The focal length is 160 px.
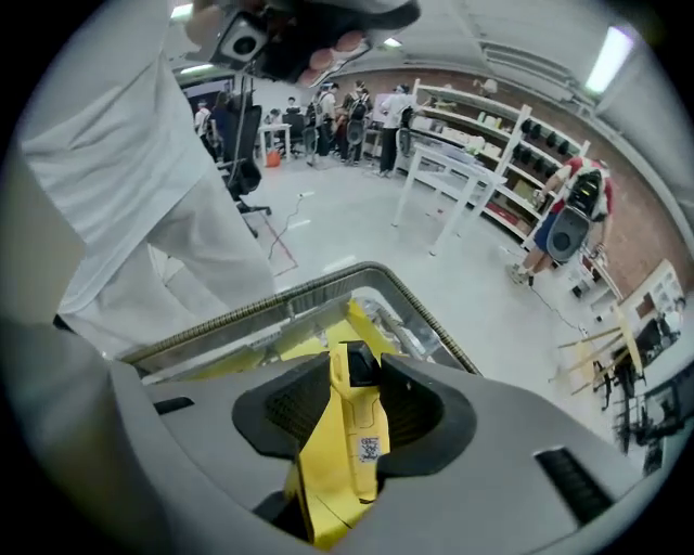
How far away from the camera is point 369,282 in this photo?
11.81 inches

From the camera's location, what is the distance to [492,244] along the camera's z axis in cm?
173.8

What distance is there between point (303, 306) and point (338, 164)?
3489 millimetres

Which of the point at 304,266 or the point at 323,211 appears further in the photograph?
the point at 323,211

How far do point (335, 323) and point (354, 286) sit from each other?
0.096 metres

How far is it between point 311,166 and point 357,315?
3323 mm

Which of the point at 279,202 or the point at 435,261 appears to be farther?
the point at 279,202

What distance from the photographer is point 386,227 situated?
61.90 inches

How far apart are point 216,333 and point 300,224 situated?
1.414 meters

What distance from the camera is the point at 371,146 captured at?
3519 mm

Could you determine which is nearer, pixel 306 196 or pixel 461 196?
pixel 461 196

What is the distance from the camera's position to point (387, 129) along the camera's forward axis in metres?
2.066

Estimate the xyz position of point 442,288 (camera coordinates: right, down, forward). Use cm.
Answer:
(67.8, 9.9, 115.3)

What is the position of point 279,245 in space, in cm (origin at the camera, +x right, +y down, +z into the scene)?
(-60.3, -24.6, 124.6)

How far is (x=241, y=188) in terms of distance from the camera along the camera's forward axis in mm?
1018

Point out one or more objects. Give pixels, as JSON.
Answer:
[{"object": "yellow utility knife", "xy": [352, 444]}, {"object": "yellow box", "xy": [338, 461]}, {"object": "wire mesh basket", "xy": [434, 326]}]

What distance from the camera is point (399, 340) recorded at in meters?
0.231

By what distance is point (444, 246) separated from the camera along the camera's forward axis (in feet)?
4.935
